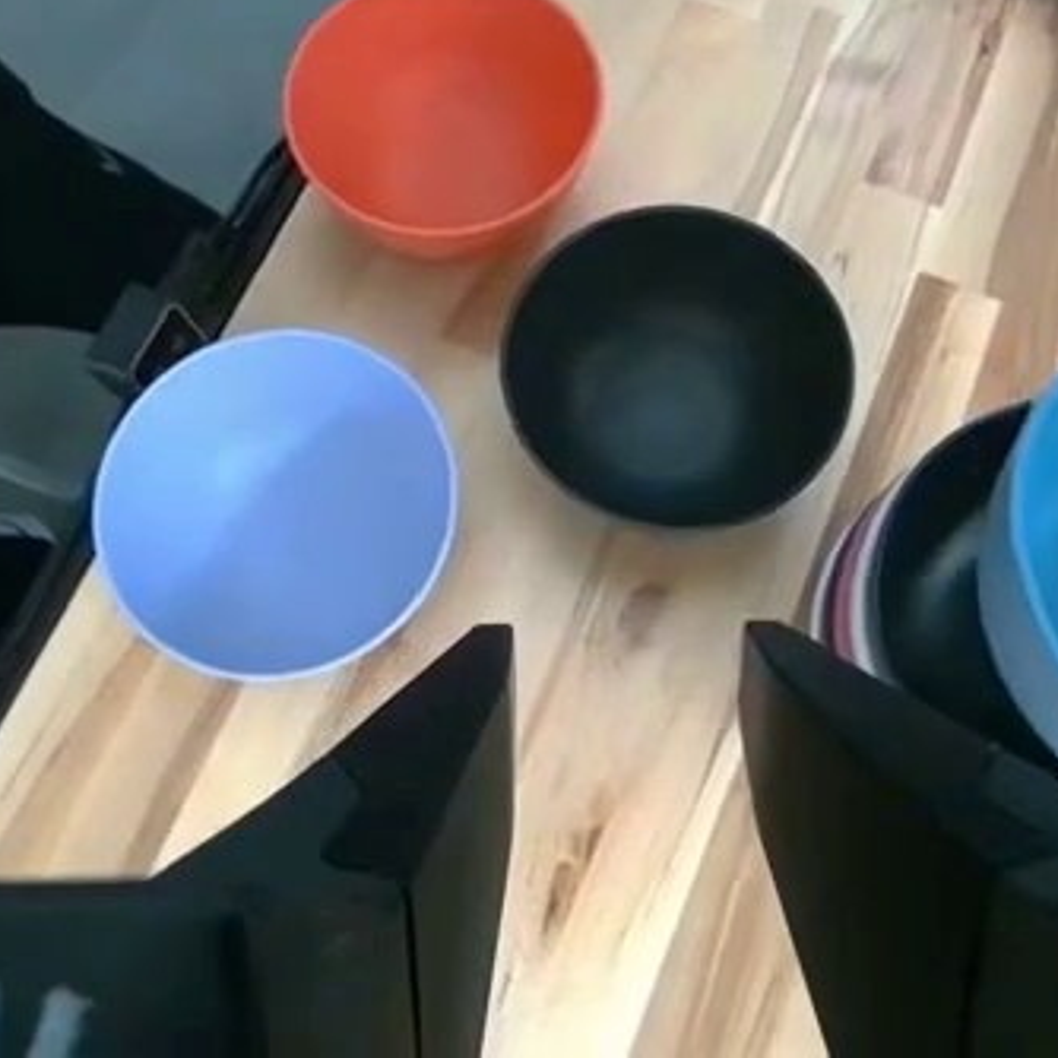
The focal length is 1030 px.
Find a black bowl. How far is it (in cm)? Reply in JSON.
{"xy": [673, 346], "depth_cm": 48.9}
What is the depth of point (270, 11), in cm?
159.2
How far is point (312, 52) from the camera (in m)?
0.492
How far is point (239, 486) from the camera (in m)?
0.467
